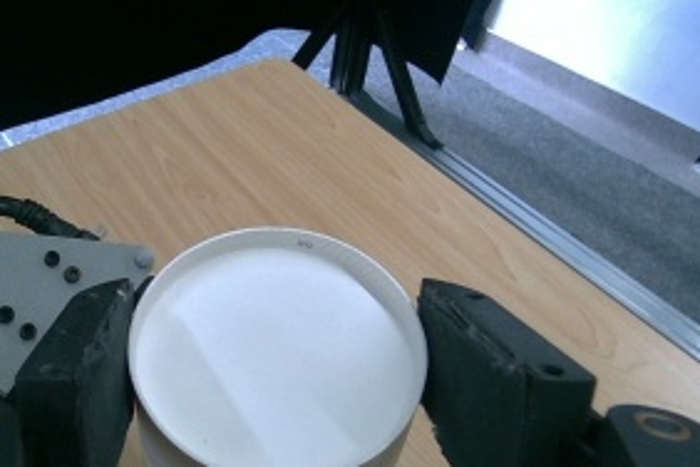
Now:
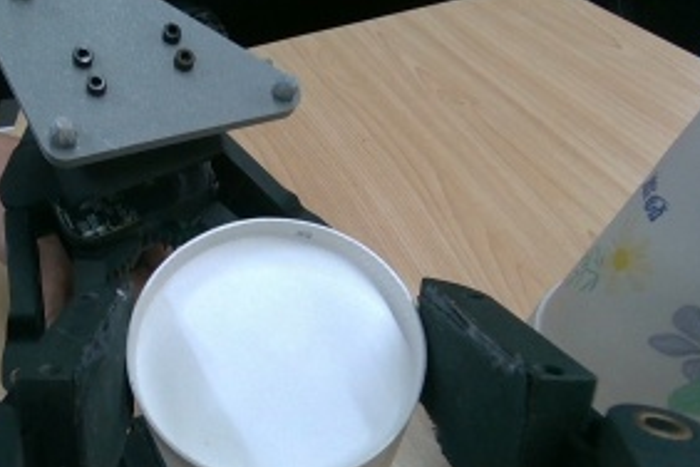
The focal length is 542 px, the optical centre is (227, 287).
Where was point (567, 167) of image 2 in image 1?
hidden
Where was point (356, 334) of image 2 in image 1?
moved
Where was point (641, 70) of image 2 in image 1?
[349, 150]
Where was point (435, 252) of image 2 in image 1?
hidden
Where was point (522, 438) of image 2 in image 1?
on the gripper
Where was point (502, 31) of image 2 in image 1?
[242, 113]
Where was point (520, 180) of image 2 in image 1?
hidden
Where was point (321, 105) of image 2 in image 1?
[77, 212]
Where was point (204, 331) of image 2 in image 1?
moved
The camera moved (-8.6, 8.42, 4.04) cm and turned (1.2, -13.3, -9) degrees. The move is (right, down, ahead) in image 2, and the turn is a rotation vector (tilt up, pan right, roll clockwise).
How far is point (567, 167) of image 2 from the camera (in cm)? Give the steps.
Match in image 1: hidden, so can't triangulate
Depth by eye ≈ 36.8 cm
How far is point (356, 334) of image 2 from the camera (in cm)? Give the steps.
Match in image 1: it moved, so can't triangulate
Depth by eye ≈ 8.9 cm
